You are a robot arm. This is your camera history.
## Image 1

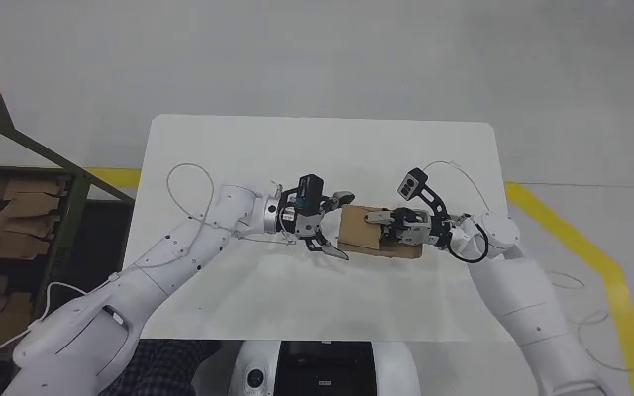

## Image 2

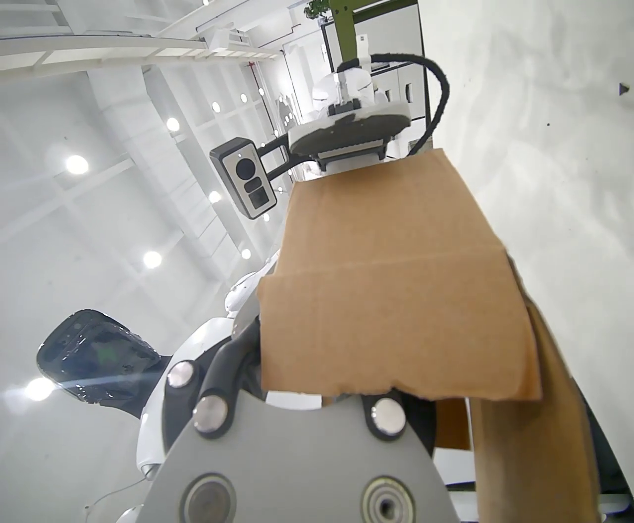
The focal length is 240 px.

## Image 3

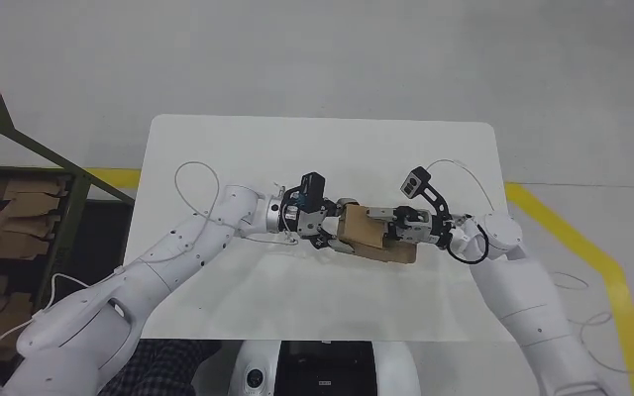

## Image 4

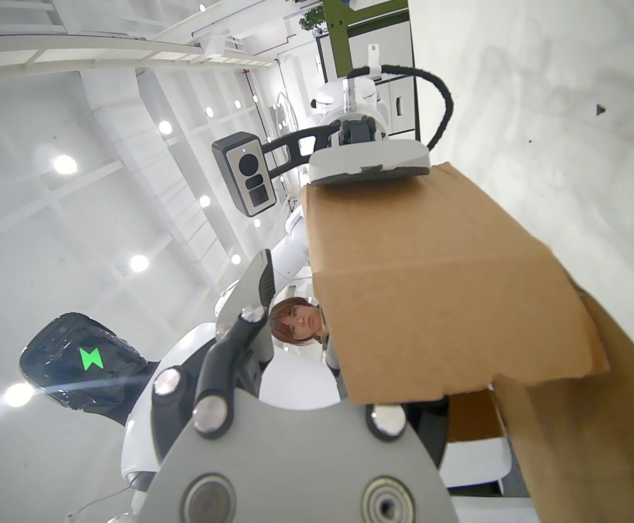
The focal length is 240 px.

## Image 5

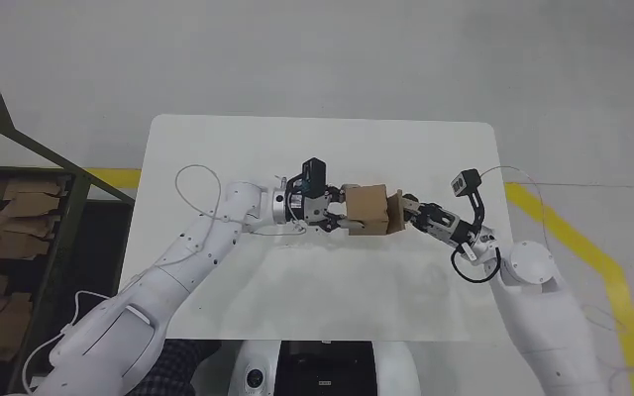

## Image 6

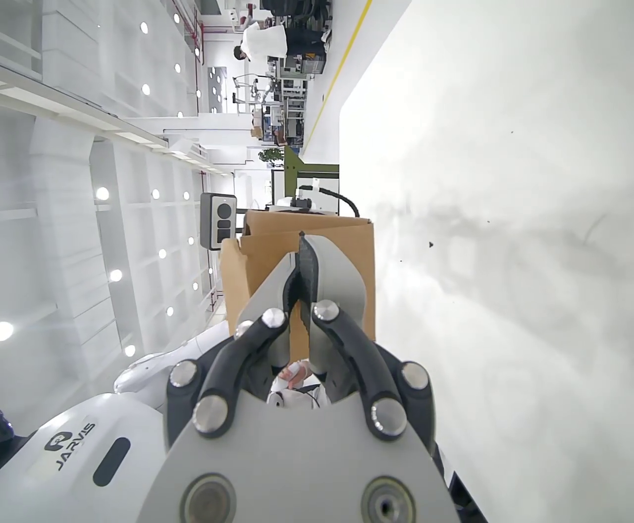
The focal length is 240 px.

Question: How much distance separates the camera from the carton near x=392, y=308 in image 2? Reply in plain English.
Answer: Roughly 7 cm.

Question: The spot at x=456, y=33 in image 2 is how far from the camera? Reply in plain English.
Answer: Depth: 31 cm.

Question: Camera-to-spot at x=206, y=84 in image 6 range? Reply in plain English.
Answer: 553 cm or so.

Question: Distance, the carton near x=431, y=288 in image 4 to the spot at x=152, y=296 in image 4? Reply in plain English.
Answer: ~478 cm

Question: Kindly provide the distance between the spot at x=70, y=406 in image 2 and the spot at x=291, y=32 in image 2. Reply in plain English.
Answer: Straight line: 702 cm.

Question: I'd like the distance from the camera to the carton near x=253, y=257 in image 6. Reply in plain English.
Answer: 13 cm or so.

